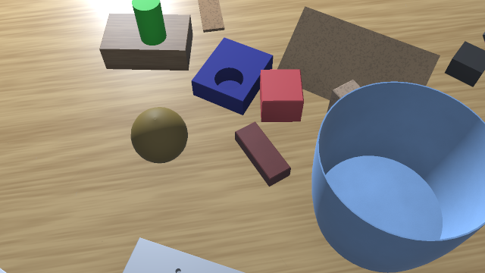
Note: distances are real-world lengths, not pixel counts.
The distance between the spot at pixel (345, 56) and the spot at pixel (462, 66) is 13 cm.
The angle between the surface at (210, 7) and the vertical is 90 degrees.
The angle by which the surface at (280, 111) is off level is 90 degrees.
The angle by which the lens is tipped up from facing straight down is 34 degrees.
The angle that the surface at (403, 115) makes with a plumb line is 4 degrees.
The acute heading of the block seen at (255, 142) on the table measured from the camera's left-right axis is 59 degrees.
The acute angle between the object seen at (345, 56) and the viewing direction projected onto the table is 60 degrees.
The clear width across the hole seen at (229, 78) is 3 cm.
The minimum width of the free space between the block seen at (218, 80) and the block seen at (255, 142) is 2 cm.
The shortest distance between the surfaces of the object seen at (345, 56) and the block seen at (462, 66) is 3 cm.
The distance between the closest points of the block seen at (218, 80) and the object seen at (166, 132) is 5 cm.
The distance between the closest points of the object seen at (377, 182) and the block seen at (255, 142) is 3 cm.
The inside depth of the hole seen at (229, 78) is 2 cm.
